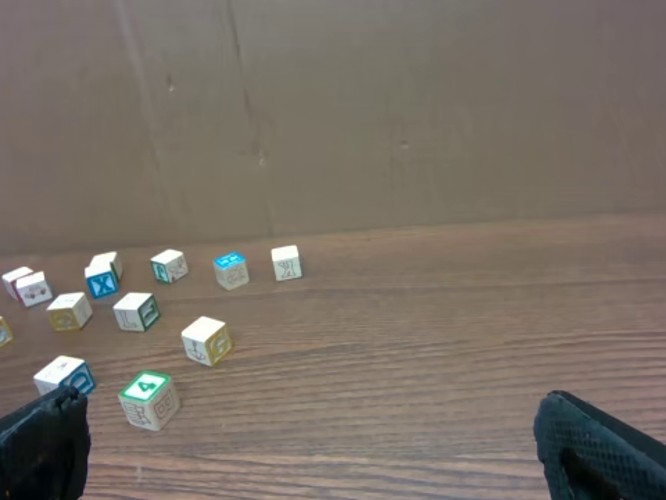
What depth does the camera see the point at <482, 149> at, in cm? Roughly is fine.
Around 58 cm
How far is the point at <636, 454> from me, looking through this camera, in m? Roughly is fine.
Around 0.07 m
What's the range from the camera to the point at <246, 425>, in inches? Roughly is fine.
Around 13 in
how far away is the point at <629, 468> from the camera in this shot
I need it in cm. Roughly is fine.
Around 7 cm
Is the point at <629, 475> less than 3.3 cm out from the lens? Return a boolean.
False
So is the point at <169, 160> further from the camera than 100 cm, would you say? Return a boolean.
False
